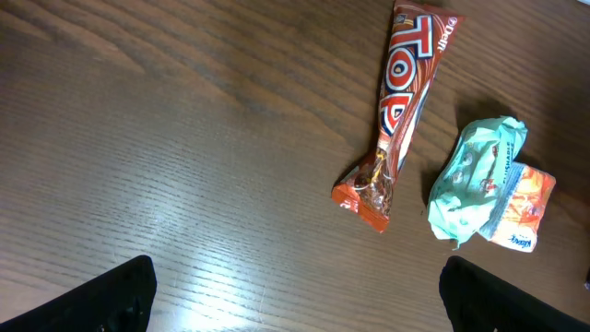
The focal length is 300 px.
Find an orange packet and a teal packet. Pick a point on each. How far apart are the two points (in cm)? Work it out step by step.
Orange packet: at (425, 24), depth ≈ 21.5 cm
Teal packet: at (470, 183), depth ≈ 24.1 cm
Difference across the image ≈ 12.5 cm
Depth difference = 24.1 - 21.5 = 2.6 cm
Distance = √(difference across the image² + depth difference²) = √(12.5² + 2.6²) = 12.8 cm
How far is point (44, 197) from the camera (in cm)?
21.9
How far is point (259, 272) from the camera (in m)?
0.262
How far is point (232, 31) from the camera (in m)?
0.219
